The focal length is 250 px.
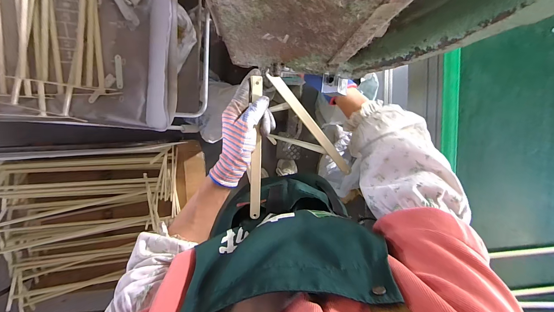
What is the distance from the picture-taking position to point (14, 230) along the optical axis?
3.993 feet

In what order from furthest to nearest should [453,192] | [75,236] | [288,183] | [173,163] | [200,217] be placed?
1. [75,236]
2. [173,163]
3. [288,183]
4. [200,217]
5. [453,192]

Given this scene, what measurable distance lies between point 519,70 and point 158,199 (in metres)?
1.404

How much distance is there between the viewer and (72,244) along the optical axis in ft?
4.587

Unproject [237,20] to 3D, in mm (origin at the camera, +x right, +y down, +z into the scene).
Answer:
(-22, -75, 138)

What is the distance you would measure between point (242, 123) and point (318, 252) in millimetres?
203

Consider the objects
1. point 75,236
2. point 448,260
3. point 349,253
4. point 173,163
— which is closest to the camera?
point 448,260

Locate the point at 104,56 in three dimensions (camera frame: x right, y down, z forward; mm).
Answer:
(-483, -278, 698)

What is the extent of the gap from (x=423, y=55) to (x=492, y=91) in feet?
2.518

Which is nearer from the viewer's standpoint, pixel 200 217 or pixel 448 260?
pixel 448 260

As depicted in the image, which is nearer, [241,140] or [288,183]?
[241,140]

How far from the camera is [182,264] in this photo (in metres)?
0.336

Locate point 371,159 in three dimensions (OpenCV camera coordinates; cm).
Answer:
(15.3, 0.5, 40.5)

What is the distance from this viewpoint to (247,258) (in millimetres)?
313

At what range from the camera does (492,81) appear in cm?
72.3

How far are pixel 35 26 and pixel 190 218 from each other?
2.366 ft

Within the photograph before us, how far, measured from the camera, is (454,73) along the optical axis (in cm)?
67.4

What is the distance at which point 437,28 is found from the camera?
0.168m

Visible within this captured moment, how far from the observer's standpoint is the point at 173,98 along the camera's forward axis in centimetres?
57.0

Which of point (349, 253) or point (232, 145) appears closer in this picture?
point (349, 253)

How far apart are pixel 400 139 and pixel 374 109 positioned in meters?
0.076

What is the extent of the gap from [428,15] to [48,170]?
1719 millimetres

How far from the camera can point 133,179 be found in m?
1.451
